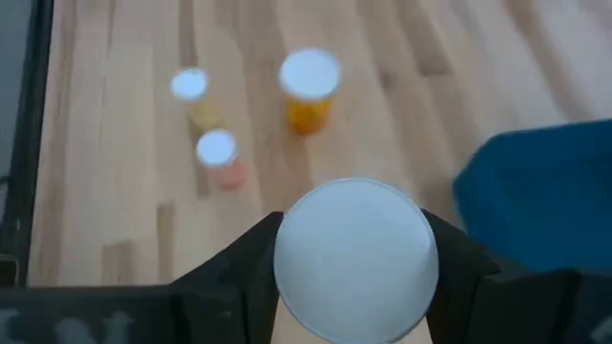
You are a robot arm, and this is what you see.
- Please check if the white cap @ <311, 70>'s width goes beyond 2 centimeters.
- Yes.
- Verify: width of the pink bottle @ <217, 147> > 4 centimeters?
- No.
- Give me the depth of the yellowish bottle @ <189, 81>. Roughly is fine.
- Approx. 23 centimeters.
